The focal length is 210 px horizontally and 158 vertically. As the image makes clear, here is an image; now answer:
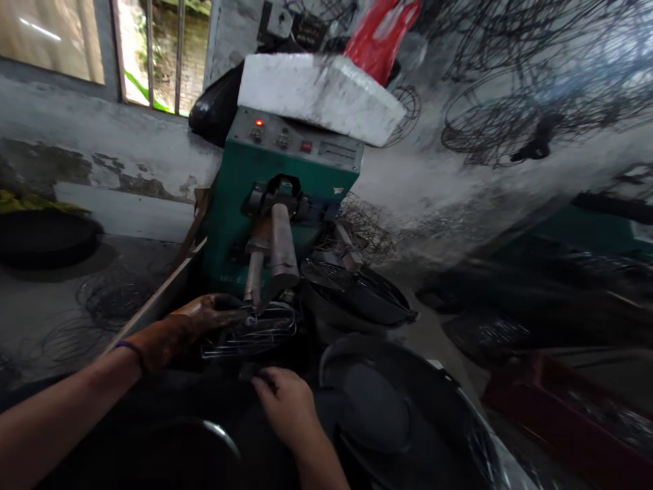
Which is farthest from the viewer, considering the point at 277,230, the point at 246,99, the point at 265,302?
the point at 246,99

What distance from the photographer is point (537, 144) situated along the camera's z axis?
1180mm

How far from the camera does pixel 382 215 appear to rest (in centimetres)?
163.5

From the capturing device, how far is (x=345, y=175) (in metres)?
0.588

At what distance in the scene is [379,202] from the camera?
5.122 ft

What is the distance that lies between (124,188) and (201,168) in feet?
1.638

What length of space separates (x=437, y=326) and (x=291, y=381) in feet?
6.172

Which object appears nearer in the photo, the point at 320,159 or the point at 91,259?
the point at 320,159

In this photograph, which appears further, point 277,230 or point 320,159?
point 320,159

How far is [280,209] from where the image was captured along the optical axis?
0.482m

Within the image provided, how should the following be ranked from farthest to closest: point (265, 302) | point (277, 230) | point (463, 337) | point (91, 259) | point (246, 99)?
point (463, 337), point (91, 259), point (246, 99), point (277, 230), point (265, 302)

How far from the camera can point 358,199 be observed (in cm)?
146.8

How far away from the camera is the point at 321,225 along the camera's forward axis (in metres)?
0.687

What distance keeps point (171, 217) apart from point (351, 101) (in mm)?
1207

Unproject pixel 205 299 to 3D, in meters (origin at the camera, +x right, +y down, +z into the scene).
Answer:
(-0.194, 0.118, 0.306)

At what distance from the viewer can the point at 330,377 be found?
67.6 centimetres

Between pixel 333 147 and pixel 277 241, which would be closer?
pixel 277 241

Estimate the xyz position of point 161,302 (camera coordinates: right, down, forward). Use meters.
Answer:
(-0.538, 0.258, 0.589)

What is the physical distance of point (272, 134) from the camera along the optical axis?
500 millimetres

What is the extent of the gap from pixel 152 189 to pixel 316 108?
45.39 inches

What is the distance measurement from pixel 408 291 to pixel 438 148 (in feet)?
4.904

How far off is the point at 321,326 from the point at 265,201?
61.1 centimetres

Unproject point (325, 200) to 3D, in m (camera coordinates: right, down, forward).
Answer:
(-0.009, -0.166, 0.608)
